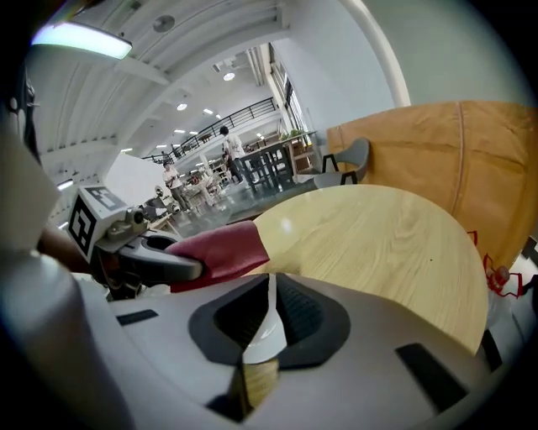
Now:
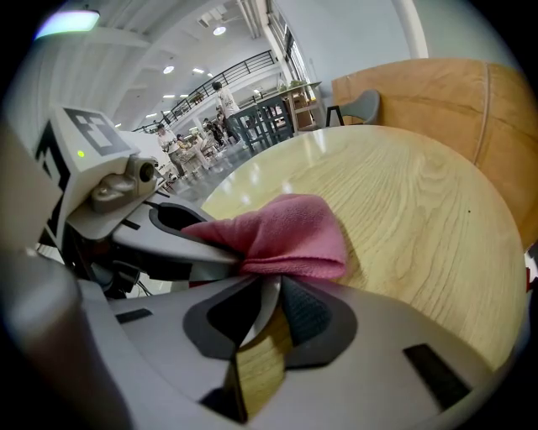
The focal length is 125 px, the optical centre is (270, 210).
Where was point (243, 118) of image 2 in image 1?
[247, 162]
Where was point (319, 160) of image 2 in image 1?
[318, 224]
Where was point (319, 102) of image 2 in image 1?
[316, 149]
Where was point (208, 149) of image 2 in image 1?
[213, 187]
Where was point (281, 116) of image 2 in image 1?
[281, 161]
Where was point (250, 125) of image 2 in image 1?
[253, 168]
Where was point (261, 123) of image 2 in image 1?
[264, 167]
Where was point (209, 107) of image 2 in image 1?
[216, 146]
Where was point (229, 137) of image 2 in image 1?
[233, 176]
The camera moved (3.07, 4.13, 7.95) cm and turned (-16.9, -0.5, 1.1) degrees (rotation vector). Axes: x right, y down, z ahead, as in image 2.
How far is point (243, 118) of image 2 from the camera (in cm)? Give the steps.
Same point in image 1: (247, 162)
Lens distortion: too large to triangulate
Estimated depth ≈ 213.0 cm
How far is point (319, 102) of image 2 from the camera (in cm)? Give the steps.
Same point in image 1: (316, 149)
Lens distortion: too large to triangulate
Estimated depth ≈ 142.3 cm
